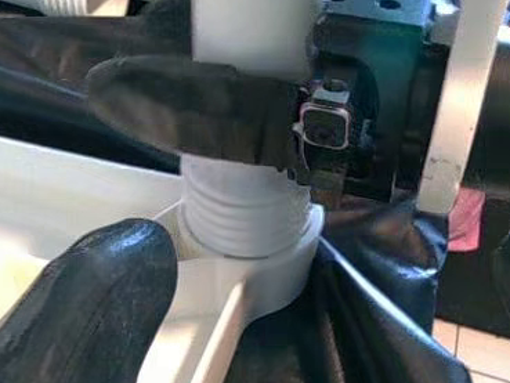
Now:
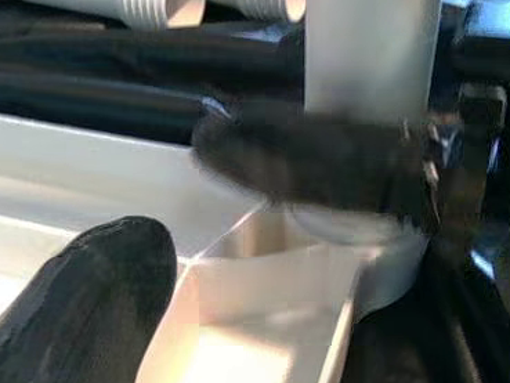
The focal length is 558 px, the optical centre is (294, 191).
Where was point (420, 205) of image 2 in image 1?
moved
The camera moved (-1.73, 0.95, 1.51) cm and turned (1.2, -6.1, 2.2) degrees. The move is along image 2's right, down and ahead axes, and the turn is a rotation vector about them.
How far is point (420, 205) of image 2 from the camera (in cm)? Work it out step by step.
Same point in image 1: it moved, so can't triangulate
Depth by eye: about 14.9 cm
